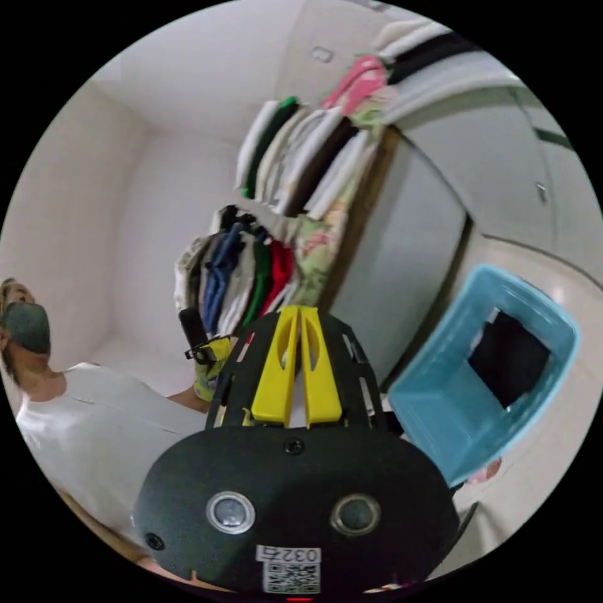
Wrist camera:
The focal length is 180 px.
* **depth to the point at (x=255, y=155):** 34.6 cm
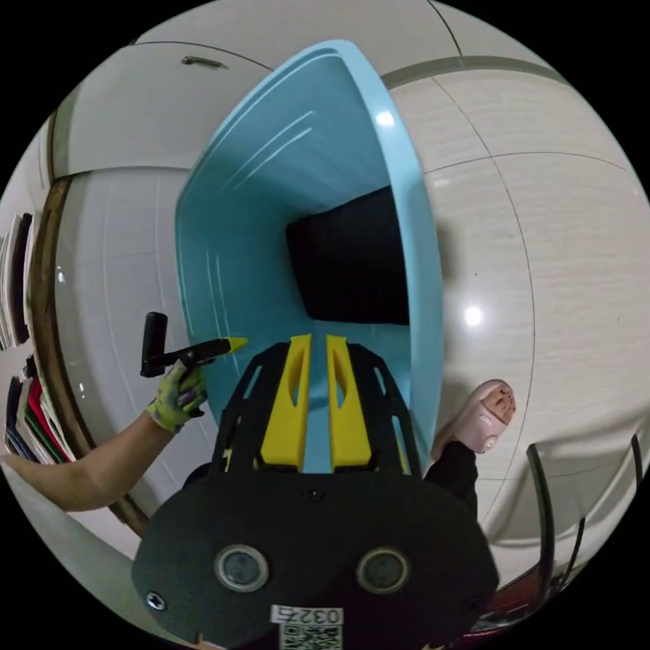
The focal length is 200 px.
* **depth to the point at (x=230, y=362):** 38.3 cm
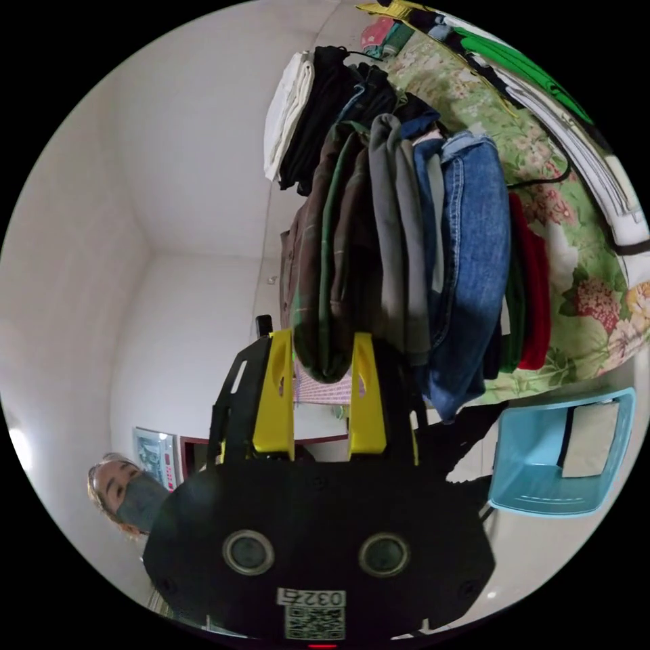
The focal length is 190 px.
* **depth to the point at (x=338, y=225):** 10.3 cm
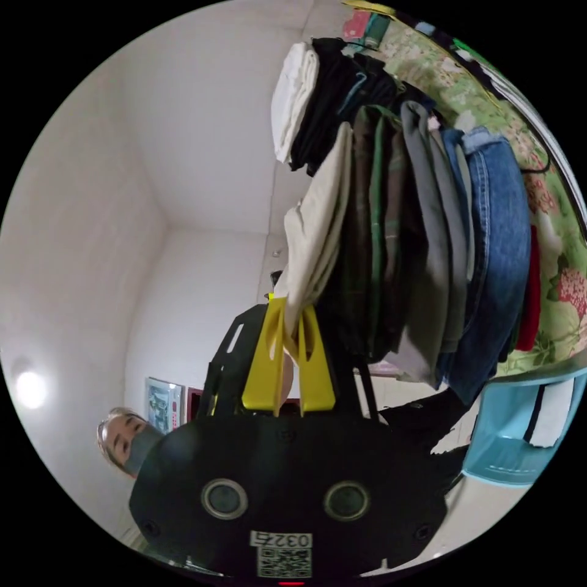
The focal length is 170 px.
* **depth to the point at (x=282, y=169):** 127.4 cm
